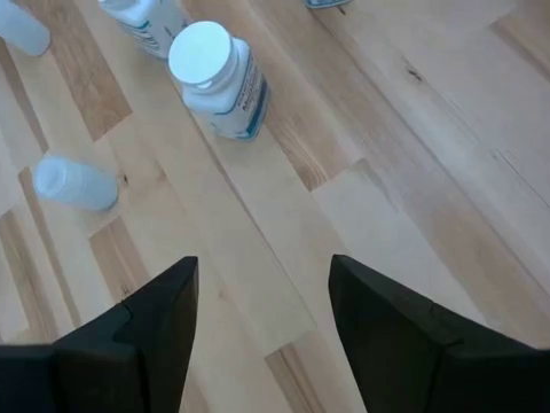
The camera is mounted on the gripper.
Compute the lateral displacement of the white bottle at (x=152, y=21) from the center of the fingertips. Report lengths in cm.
6.9 cm to the left
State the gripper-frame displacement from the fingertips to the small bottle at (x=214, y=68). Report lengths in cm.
2.1 cm to the left / 5.7 cm up / 12.9 cm forward
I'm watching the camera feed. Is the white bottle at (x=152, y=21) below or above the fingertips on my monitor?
above
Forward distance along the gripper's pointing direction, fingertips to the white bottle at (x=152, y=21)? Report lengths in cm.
20.7 cm
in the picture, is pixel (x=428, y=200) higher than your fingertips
yes
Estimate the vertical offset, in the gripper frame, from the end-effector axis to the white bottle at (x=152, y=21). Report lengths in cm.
9.0 cm up
